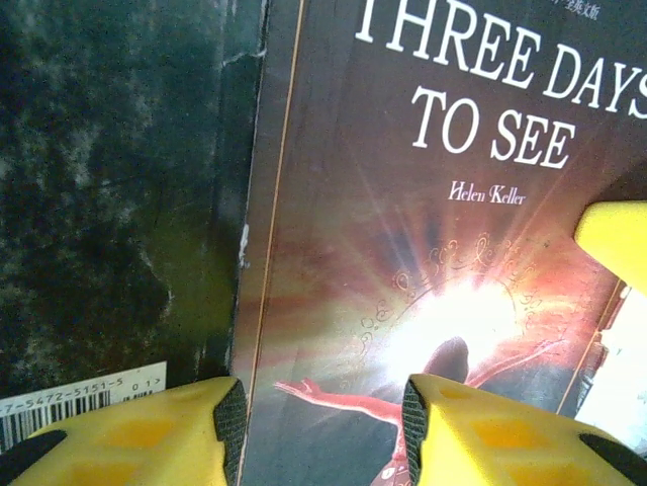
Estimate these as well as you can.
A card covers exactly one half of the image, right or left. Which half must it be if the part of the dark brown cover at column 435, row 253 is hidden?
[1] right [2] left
1
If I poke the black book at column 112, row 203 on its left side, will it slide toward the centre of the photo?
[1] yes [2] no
1
